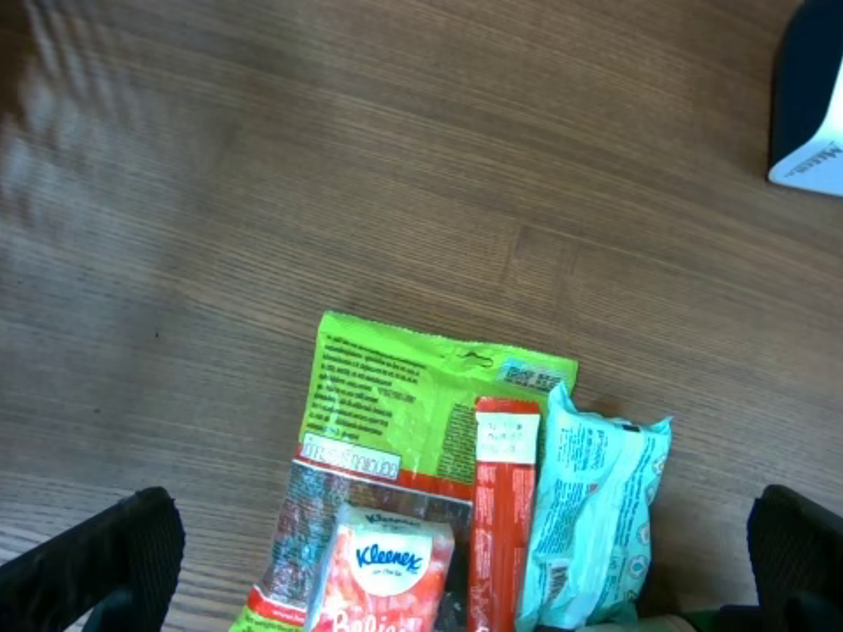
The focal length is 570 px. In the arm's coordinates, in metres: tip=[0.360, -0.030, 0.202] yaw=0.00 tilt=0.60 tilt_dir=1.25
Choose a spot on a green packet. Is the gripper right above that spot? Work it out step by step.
Green packet: at (383, 457)
Spot straight below the gripper: (382, 427)
Gap right in the picture ≈ 0.001 m
Gap up in the picture ≈ -0.014 m
Picture right, in the arm's axes = (cos(yaw), sin(yaw)) = (cos(0.00), sin(0.00)) = (1.000, 0.000)
Picture up, in the arm's axes = (-sin(yaw), cos(yaw)) = (0.000, 1.000)
Move = gap right * picture right + gap up * picture up = 0.001 * (1.000, 0.000) + (-0.014) * (0.000, 1.000) = (0.001, -0.014) m
Goal = tip + move = (0.360, -0.030) + (0.001, -0.014) = (0.361, -0.044) m
Length of the move = sqrt(0.001^2 + (-0.014)^2) = 0.014 m
Lined up (within 0.02 m)? 0.014 < 0.02, so yes
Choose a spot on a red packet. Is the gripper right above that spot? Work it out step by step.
Red packet: at (508, 418)
Spot straight below the gripper: (382, 427)
Gap right in the picture ≈ 0.063 m
Gap up in the picture ≈ 0.005 m
Picture right, in the arm's axes = (cos(yaw), sin(yaw)) = (cos(0.00), sin(0.00)) = (1.000, 0.000)
Picture up, in the arm's axes = (-sin(yaw), cos(yaw)) = (0.000, 1.000)
Move = gap right * picture right + gap up * picture up = 0.063 * (1.000, 0.000) + 0.005 * (0.000, 1.000) = (0.063, 0.005) m
Goal = tip + move = (0.360, -0.030) + (0.063, 0.005) = (0.423, -0.025) m
Length of the move = sqrt(0.063^2 + 0.005^2) = 0.063 m
Lined up (within 0.02 m)? 0.063 >= 0.02, so no
